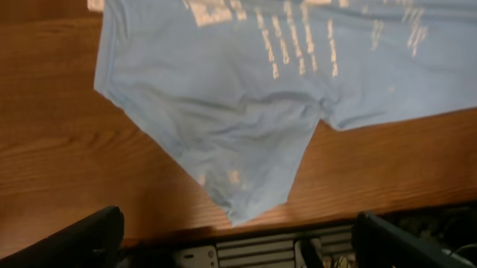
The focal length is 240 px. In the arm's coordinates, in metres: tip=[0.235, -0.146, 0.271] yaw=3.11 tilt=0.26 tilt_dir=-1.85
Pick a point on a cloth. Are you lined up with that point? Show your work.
Cloth: pixel (226, 71)
Going straight down, the gripper lands at: (227, 119)
Error right in the image ≈ -0.001 m
Error up in the image ≈ 0.070 m
Image right, in the arm's axes = (cos(yaw), sin(yaw)) = (cos(3.11), sin(3.11)) = (-1.000, 0.032)
Image up, in the arm's axes = (-sin(yaw), cos(yaw)) = (-0.032, -1.000)
Move = error right * image right + error up * image up = -0.001 * (-1.000, 0.032) + 0.070 * (-0.032, -1.000) = (-0.001, -0.070) m
Goal = tip + move = (0.235, -0.146) + (-0.001, -0.070) = (0.234, -0.216) m
Length of the move = sqrt((-0.001)^2 + (-0.070)^2) = 0.070 m
Lined up (within 0.02 m)? 0.070 >= 0.02, so no
